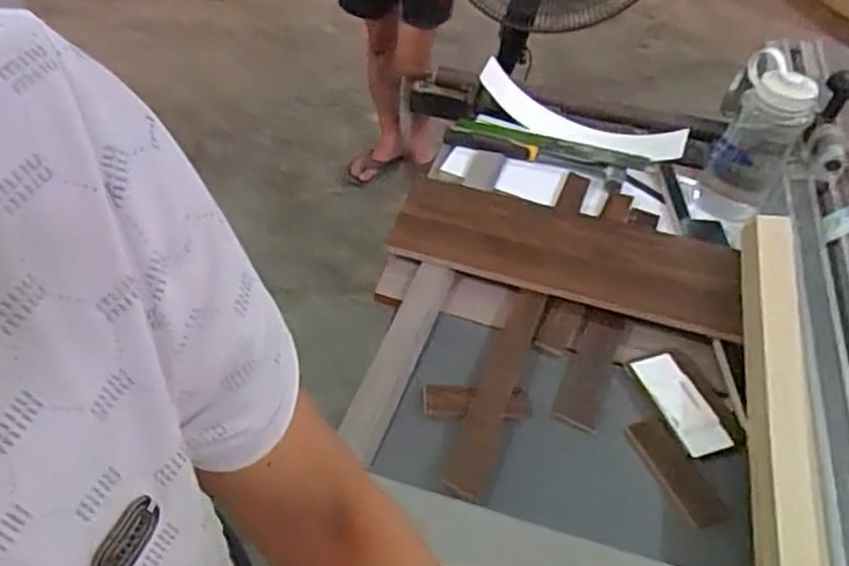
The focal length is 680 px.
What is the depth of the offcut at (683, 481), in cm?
70.1
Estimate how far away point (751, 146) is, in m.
0.87
